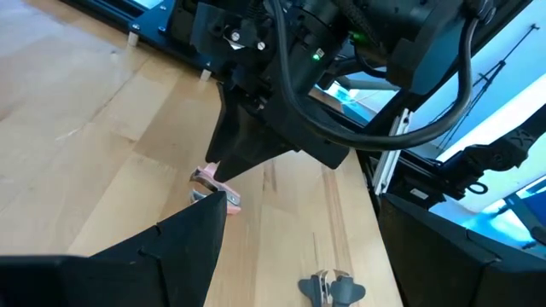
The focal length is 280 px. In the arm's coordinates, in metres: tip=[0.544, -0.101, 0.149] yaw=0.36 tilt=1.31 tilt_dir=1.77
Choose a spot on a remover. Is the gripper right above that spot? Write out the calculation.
Remover: at (212, 182)
Where the gripper would land: below the picture
Error right in the picture: about -0.011 m
Error up in the picture: about 0.118 m
Picture right, in the arm's axes = (cos(yaw), sin(yaw)) = (cos(0.36), sin(0.36)) = (0.936, 0.352)
Picture up, in the arm's axes = (-sin(yaw), cos(yaw)) = (-0.352, 0.936)
Move = error right * picture right + error up * picture up = -0.011 * (0.936, 0.352) + 0.118 * (-0.352, 0.936) = (-0.052, 0.107) m
Target = tip + move = (0.544, -0.101) + (-0.052, 0.107) = (0.492, 0.006) m
Length of the move = sqrt((-0.052)^2 + 0.107^2) = 0.119 m
Lined up (within 0.02 m)? 0.119 >= 0.02, so no
